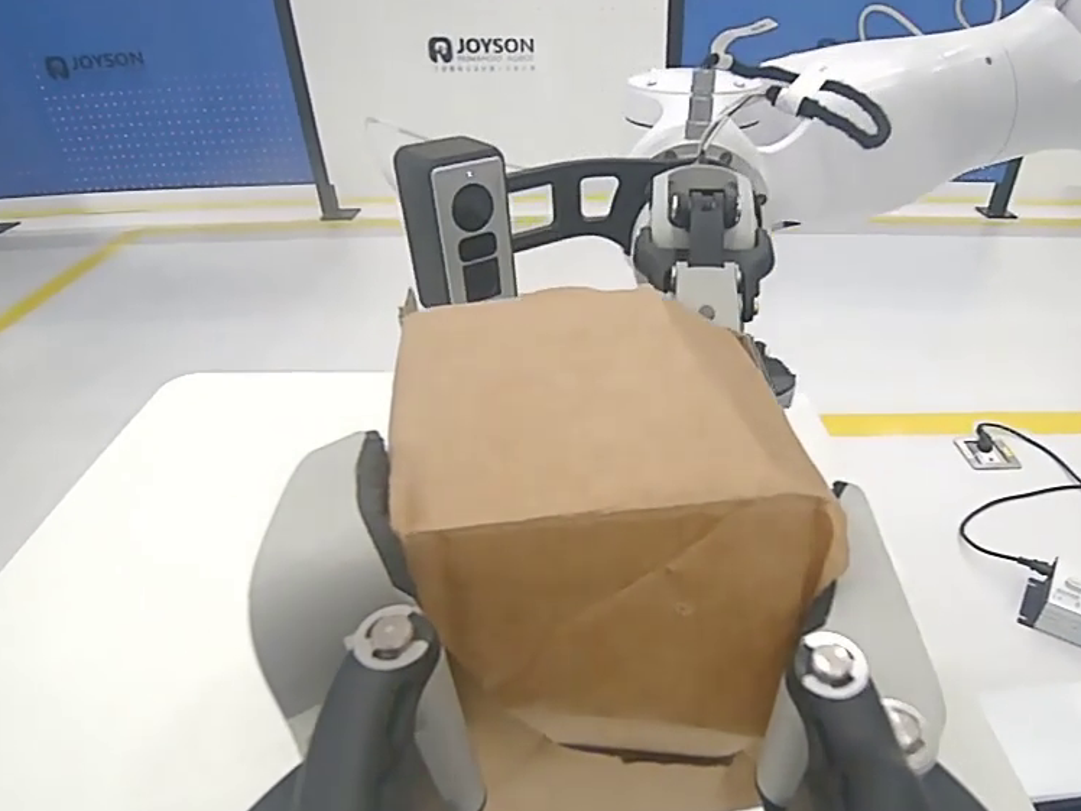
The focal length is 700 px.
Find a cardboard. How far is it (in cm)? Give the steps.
Pixel: (613, 515)
Endpoints: (409, 564), (845, 541)
Span in the image = √((845 - 409)² + (564 - 541)²) = 437 px
Physical span ≈ 6.3 cm
Depth = focal length · physical span / span in the image = 700 · 6.3 / 437 = 10.1 cm
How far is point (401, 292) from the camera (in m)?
2.304
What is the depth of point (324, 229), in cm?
278.6
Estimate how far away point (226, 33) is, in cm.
244.2
